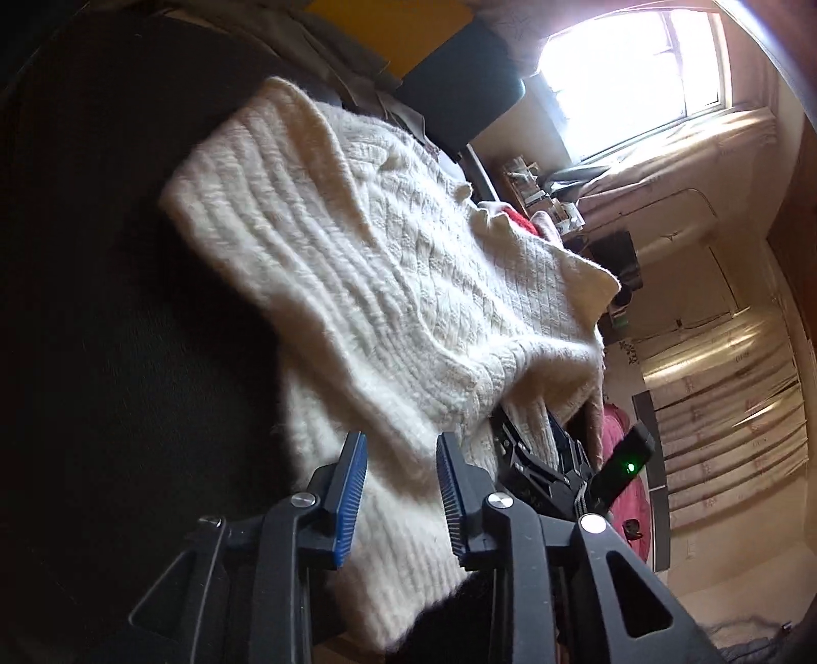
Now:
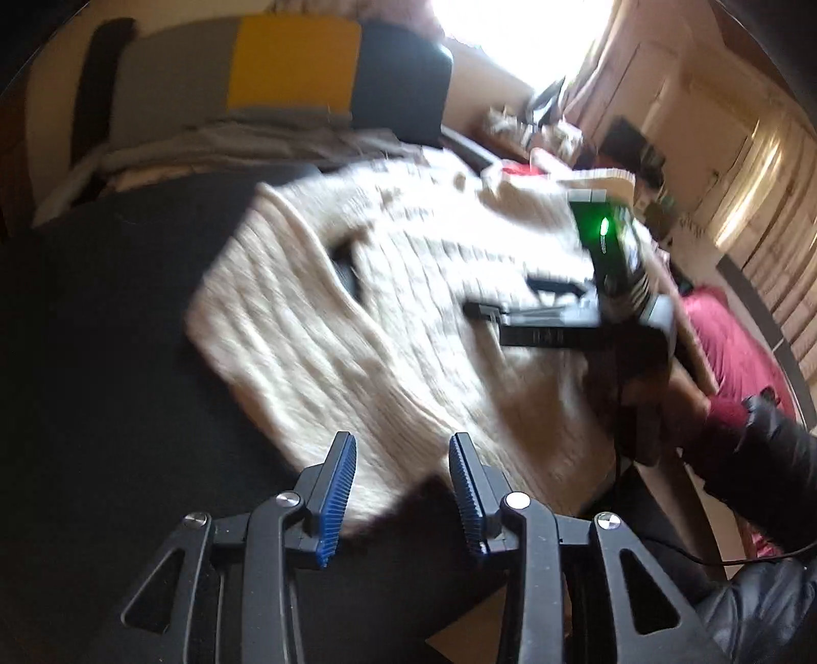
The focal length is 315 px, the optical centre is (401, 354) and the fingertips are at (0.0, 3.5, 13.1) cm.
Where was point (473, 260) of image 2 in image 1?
[438, 269]
